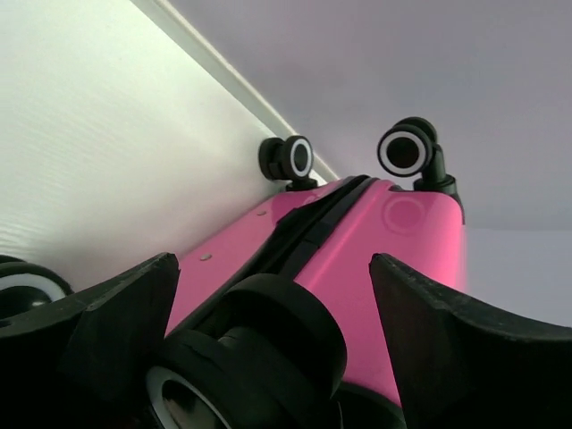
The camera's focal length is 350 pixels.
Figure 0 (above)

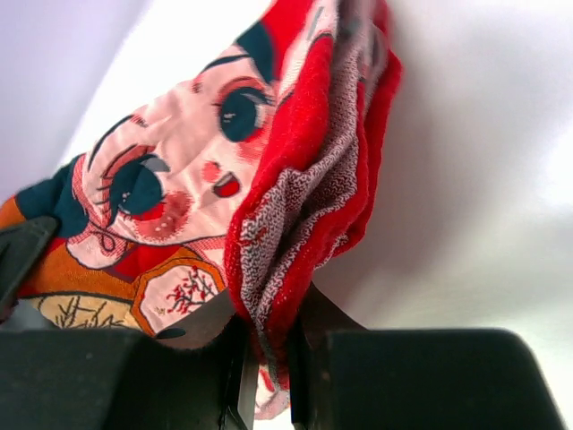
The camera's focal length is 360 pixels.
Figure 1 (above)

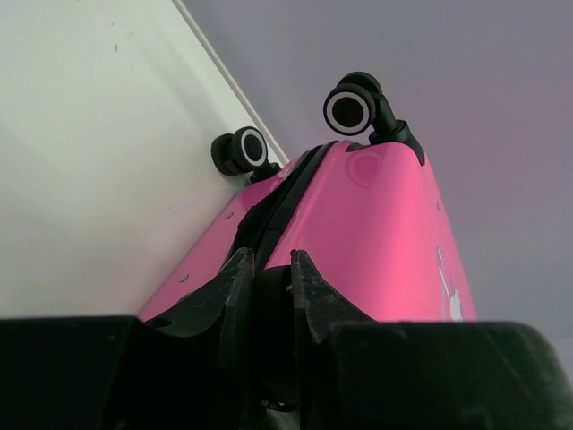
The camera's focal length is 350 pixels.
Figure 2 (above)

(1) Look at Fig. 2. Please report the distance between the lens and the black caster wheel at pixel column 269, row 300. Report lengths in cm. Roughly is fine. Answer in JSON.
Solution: {"result_cm": 12}
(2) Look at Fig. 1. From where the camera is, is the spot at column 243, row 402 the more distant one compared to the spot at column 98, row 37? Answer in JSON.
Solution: {"result": false}
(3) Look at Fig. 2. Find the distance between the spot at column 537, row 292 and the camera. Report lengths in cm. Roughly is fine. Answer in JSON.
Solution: {"result_cm": 70}
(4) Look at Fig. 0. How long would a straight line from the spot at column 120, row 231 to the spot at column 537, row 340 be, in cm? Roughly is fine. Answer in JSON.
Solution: {"result_cm": 27}
